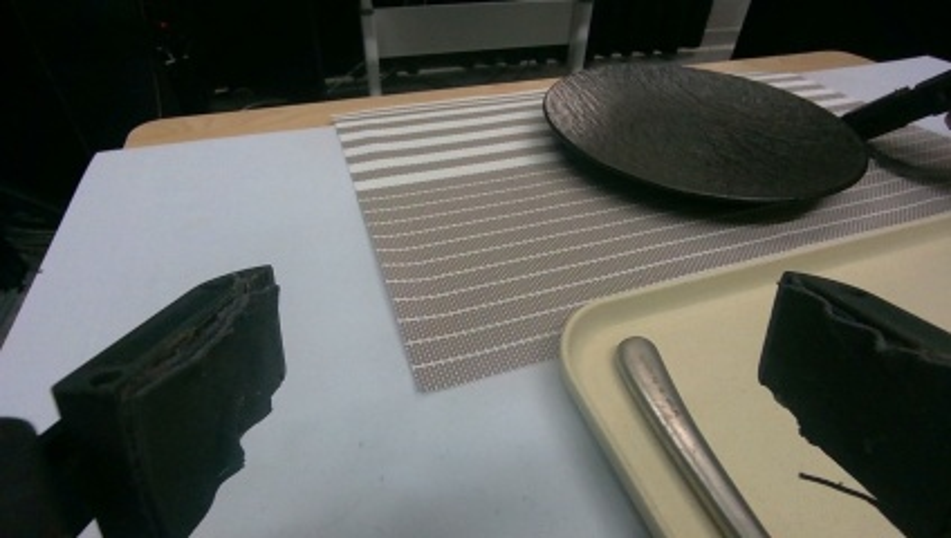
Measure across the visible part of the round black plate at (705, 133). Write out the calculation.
True size ≈ 20.0 cm
Edge pixels: (546, 105), (866, 163)
Size in the image = √((866 − 546)² + (163 − 105)²) = 325 px
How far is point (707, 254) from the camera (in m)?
0.255
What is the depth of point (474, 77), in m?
2.089
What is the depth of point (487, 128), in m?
0.361
